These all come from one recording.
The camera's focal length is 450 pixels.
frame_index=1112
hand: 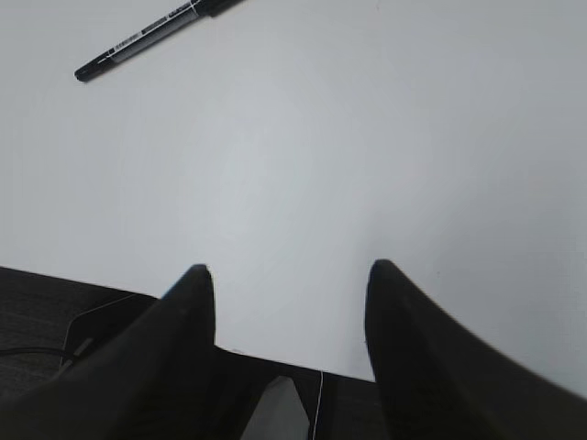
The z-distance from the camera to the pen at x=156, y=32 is 28.6 centimetres.
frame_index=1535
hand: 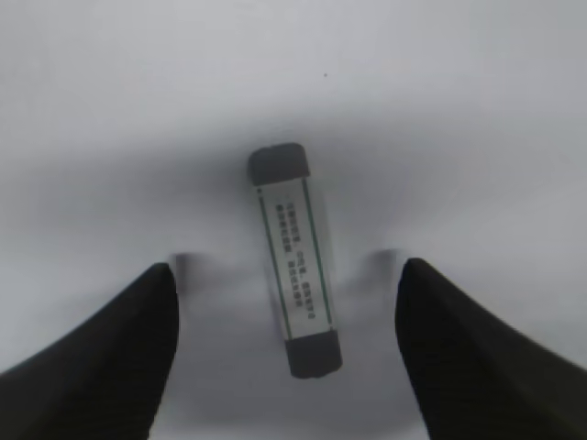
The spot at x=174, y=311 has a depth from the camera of 11.5 centimetres.
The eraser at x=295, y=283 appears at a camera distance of 11.8 centimetres.
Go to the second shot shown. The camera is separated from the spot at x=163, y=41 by 11.0 centimetres.
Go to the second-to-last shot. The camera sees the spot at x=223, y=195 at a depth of 27.8 centimetres.
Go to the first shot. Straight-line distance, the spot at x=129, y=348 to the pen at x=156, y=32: 25.3 centimetres.
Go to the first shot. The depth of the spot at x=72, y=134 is 29.3 centimetres.
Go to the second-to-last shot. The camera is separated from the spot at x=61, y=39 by 30.0 centimetres.
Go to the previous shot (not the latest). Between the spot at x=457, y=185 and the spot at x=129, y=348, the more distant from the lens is the spot at x=457, y=185.
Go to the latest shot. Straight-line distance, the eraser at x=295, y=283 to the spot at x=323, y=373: 2.8 centimetres.
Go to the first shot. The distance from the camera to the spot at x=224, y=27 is 28.7 centimetres.
